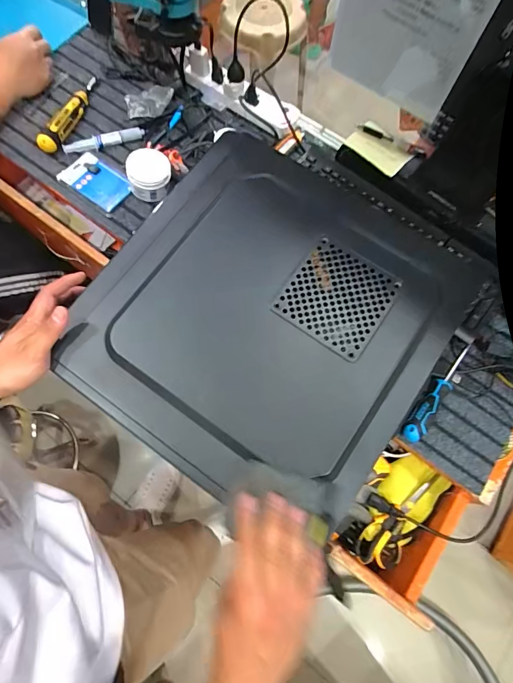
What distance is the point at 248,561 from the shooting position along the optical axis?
1.201ft

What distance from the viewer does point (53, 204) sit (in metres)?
0.922

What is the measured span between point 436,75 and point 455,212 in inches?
8.79

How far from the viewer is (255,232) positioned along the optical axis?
0.505 metres

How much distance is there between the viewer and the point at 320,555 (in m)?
0.386

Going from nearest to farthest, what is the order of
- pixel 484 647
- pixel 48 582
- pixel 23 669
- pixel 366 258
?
pixel 23 669 → pixel 48 582 → pixel 366 258 → pixel 484 647

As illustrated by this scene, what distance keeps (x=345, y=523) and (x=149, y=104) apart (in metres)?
0.885

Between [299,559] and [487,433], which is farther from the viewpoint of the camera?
[487,433]

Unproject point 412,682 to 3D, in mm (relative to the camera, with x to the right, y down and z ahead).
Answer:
(480, 1053, 1167)

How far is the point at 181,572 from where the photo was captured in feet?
1.917

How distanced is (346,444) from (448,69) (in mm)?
611

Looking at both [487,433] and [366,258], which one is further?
[487,433]

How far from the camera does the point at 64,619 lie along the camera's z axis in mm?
358

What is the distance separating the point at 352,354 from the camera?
1.449 ft

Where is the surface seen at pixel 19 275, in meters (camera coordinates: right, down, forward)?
(-0.565, -0.158, 0.902)

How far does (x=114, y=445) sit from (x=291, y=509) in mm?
1064

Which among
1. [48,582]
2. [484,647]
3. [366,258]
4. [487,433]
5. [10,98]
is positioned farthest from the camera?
[484,647]

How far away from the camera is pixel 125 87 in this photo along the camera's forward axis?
84.0 centimetres

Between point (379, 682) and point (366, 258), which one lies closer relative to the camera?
point (366, 258)

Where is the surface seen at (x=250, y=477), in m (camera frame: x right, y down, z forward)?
(-0.006, 0.145, 0.402)

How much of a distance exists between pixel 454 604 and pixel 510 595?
0.187 m

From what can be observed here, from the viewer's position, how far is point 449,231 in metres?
0.690

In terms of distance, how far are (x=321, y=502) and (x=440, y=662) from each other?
1184mm
